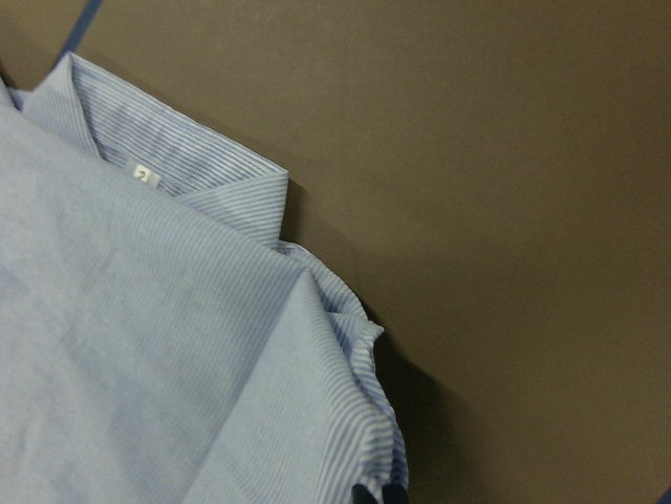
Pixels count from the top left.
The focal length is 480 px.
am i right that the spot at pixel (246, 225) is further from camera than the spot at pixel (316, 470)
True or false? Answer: true
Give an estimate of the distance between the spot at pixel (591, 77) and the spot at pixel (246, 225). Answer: Around 17.5 cm, point to point.
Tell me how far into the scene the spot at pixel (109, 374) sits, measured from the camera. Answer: The spot at pixel (109, 374) sits about 25.8 cm away.
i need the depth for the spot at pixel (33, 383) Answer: It's roughly 29.1 cm from the lens.
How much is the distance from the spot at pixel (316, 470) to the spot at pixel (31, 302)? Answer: About 22.5 cm.
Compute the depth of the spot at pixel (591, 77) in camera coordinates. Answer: Its depth is about 21.5 cm.
